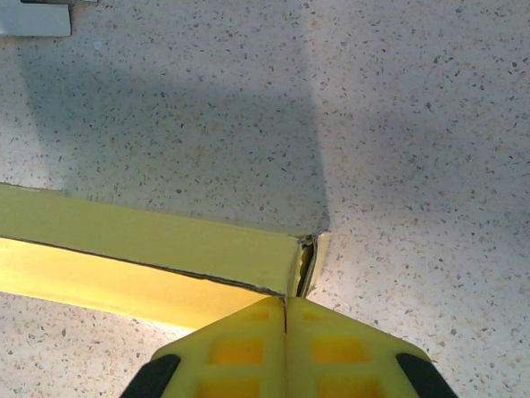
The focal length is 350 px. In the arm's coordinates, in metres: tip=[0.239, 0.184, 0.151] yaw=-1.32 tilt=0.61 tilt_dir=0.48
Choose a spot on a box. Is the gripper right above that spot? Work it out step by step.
Box: pixel (171, 269)
Spot straight below the gripper: (319, 266)
Gap right in the picture ≈ -0.030 m
Gap up in the picture ≈ 0.013 m
Picture right, in the arm's axes = (cos(yaw), sin(yaw)) = (cos(-1.32), sin(-1.32)) = (0.248, -0.969)
Picture up, in the arm's axes = (-sin(yaw), cos(yaw)) = (0.969, 0.248)
Move = gap right × picture right + gap up × picture up = -0.030 × (0.248, -0.969) + 0.013 × (0.969, 0.248) = (0.005, 0.032) m
Goal = tip + move = (0.239, 0.184) + (0.005, 0.032) = (0.244, 0.216) m
Length of the move = √(0.005² + 0.032²) = 0.032 m
Lined up (within 0.02 m)? 0.032 ≥ 0.02, so no
